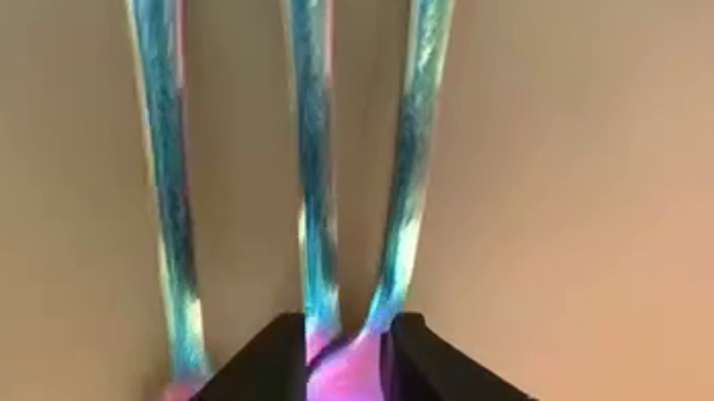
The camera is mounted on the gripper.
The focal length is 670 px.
The blue iridescent fork seen at (x=303, y=103) is how far from the camera? Measure in cm. No need to be exact.
Answer: 10 cm
How long would a straight line from the spot at pixel (x=543, y=357) to the blue iridescent fork seen at (x=303, y=103) be? Measure in cm. No need to be exact.
Answer: 8 cm
Guess how far the spot at pixel (x=363, y=397) is from the lens. Measure in cm. No need to be exact.
Answer: 12 cm
What's the distance to the spot at pixel (x=101, y=312) from the camera position? Measure in cm. No need to be exact.
Answer: 11 cm
Camera distance of the spot at pixel (x=41, y=365)? Measure in cm. No need to be exact.
Answer: 12 cm
dist the spot at pixel (x=453, y=336) to the spot at pixel (x=363, y=397)? Measure in cm. No need to be exact.
Answer: 2 cm
